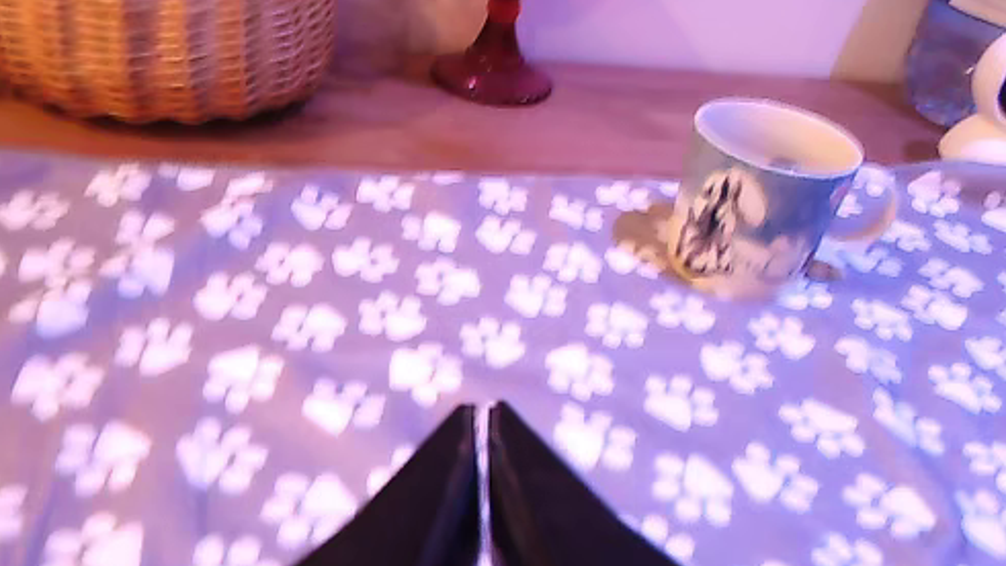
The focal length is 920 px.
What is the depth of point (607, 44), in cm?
75.5
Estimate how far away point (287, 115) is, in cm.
59.3
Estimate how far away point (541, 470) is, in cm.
10.4
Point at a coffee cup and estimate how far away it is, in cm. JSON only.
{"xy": [765, 191], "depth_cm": 44.1}
